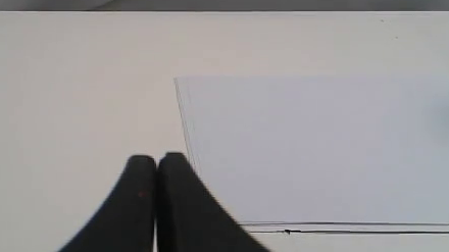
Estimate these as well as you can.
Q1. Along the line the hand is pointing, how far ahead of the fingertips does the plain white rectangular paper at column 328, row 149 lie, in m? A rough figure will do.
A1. ~0.30 m

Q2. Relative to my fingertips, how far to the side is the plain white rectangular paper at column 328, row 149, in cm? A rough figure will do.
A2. right by 16 cm

